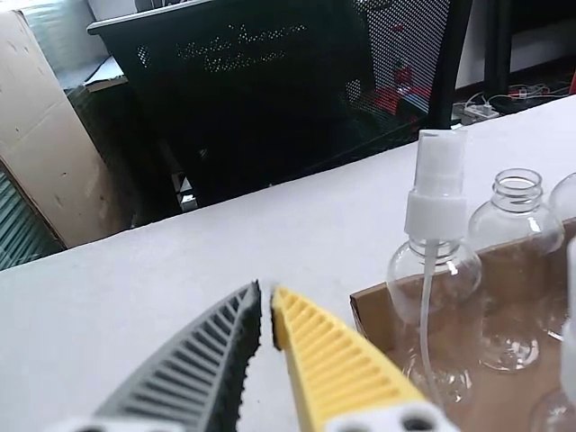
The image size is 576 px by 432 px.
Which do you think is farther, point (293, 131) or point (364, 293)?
point (293, 131)

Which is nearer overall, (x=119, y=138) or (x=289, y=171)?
(x=289, y=171)

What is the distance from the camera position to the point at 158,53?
1.722 ft

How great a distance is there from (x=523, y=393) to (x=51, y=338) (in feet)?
1.171

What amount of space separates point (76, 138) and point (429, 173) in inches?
53.92

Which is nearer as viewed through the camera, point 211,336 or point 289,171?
point 211,336

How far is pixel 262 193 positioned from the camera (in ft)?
1.520

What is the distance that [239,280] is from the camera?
353 millimetres

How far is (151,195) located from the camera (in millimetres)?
1749

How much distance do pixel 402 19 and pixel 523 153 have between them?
26.5 centimetres

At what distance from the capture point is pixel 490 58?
6.694ft

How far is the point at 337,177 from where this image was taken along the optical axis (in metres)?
0.454

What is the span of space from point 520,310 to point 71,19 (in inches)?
76.93

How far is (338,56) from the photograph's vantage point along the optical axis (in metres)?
0.578

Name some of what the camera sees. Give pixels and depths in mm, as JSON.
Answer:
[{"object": "open bottle", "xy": [516, 271], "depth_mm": 204}, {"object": "topped bottle", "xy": [434, 271], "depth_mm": 175}, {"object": "dark chair", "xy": [270, 98], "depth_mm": 604}, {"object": "cardboard carton", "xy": [35, 144], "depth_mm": 1076}]

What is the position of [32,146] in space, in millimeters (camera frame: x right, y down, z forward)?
(-667, -184, 1060)

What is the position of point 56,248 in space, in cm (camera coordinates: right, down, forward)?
(-60.3, 8.3, 105.6)

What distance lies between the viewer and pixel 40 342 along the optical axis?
1.153ft
